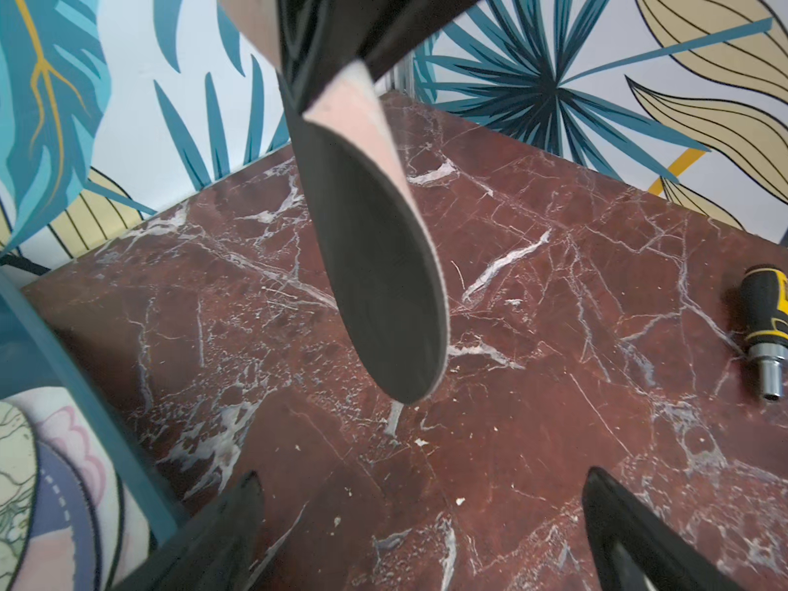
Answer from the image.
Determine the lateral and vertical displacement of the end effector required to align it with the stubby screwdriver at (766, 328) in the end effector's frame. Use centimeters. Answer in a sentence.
The gripper should go 26.0 centimeters to the right and 4.6 centimeters down.
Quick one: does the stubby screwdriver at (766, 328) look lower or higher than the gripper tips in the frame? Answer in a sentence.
In the frame, the stubby screwdriver at (766, 328) appears higher than the gripper tips.
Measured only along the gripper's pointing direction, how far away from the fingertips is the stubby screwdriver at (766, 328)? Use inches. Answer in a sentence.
Ignoring sideways offset, the stubby screwdriver at (766, 328) is ahead of the fingertips along the gripper's pointing direction by 5.8 inches.
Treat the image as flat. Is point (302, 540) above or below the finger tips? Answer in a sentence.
Point (302, 540) appears below the finger tips in the image.
